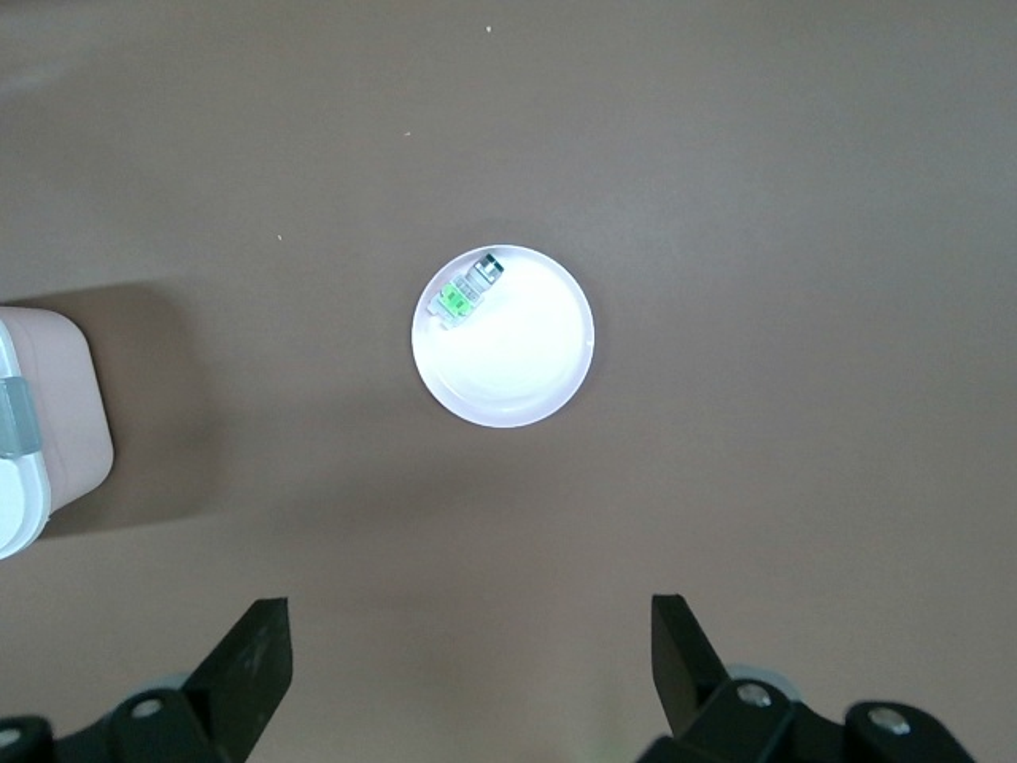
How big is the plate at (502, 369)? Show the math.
Real span ≈ 18.5 cm
Opposite edges: (502, 245), (502, 426)
Span in pixels = 426 − 245 = 181 px
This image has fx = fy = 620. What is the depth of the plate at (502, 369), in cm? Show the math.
Depth = focal length × real span ÷ span in pixels = 620 × 18.5 ÷ 181 = 63.4 cm
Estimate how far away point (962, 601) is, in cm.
67.2
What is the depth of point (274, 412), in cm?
65.4
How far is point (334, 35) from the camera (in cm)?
60.3
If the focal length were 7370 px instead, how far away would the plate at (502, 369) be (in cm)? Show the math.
Depth = focal length × real span ÷ span in pixels = 7370 × 18.5 ÷ 181 = 753.3 cm
